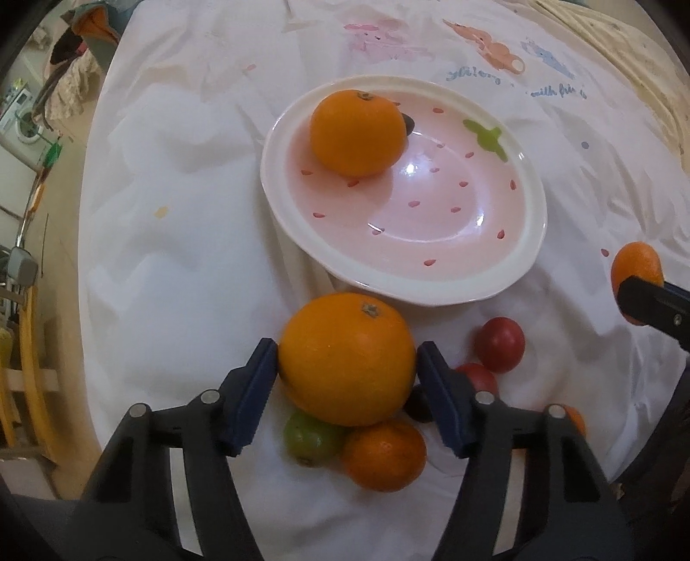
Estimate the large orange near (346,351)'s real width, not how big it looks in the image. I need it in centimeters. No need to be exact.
6 centimeters.
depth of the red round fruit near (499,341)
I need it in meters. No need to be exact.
0.13 meters.
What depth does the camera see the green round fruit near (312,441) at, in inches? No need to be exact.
4 inches.
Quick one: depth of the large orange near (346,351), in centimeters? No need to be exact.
10 centimeters.
